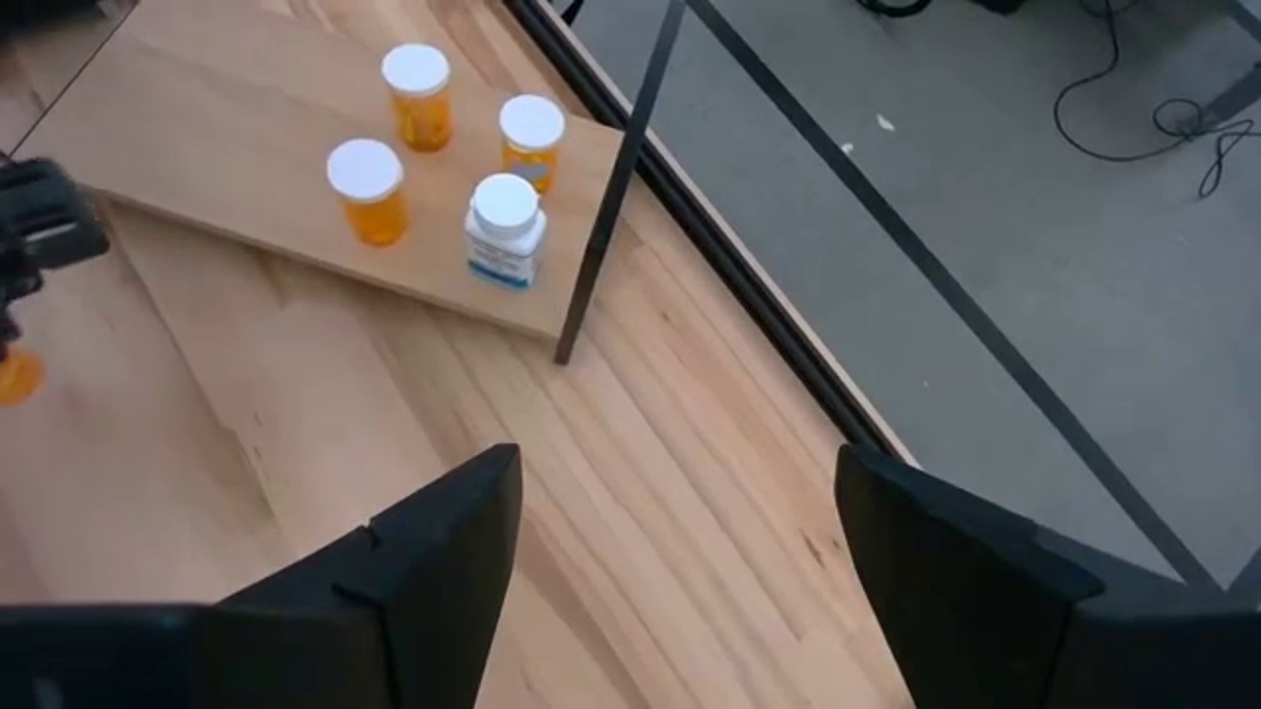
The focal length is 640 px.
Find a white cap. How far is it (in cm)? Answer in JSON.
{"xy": [365, 166], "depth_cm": 40.8}
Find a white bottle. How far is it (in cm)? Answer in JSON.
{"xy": [505, 223], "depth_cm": 39.3}
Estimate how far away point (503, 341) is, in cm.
50.1
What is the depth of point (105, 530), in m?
0.406
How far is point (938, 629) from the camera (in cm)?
7.8
